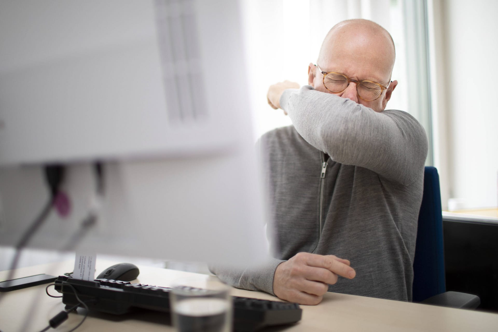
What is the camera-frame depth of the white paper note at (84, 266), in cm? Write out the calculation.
Edges: (85, 252), (82, 279)
Real span across the line of sight ≈ 4.8 cm
Span in pixels = √((85 - 82)² + (279 - 252)²) = 27 px
Focal length ≈ 380 px
Depth = focal length · real span / span in pixels = 380 · 4.8 / 27 = 67.6 cm
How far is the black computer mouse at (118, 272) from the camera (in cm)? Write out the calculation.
Edges: (101, 272), (138, 275)
Real span across the line of sight ≈ 8.3 cm
Span in pixels = √((138 - 101)² + (275 - 272)²) = 37 px
Depth = focal length · real span / span in pixels = 380 · 8.3 / 37 = 85.2 cm
